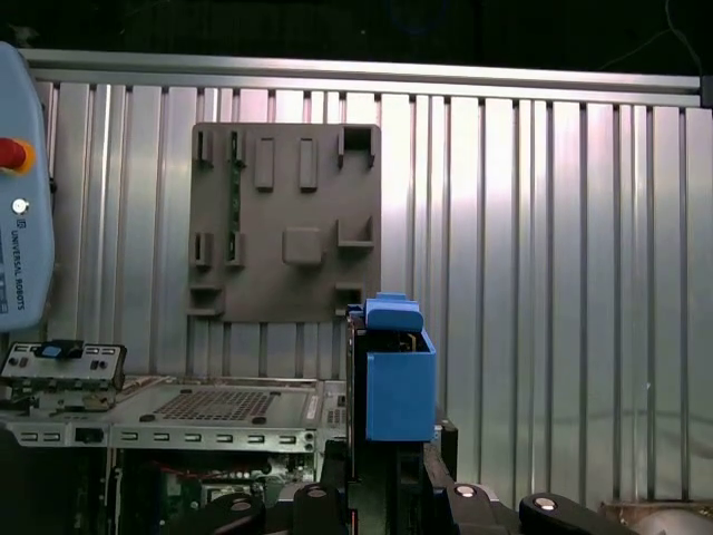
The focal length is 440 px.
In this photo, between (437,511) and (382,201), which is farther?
(382,201)

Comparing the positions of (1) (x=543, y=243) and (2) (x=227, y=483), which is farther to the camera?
(1) (x=543, y=243)

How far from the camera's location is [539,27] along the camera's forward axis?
1.349 metres

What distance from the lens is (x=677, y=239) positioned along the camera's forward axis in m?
0.506

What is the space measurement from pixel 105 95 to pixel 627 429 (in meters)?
0.696

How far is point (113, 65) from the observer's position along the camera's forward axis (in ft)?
1.587

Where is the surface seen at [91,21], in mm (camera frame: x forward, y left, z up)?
(1291, 785, 744)

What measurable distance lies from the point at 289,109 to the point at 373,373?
432mm

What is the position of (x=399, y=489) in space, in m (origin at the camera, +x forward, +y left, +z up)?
(0.123, -0.012, -0.061)

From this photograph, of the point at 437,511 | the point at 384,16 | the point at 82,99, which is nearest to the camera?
the point at 437,511

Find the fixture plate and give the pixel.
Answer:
(284, 223)

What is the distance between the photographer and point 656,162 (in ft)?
1.666

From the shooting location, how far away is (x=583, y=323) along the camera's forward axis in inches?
19.56

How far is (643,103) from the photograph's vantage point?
506 mm

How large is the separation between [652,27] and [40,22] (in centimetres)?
186.0

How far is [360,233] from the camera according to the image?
1.573 feet

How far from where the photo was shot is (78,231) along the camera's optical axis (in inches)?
18.76

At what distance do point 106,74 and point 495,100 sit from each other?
1.438 feet
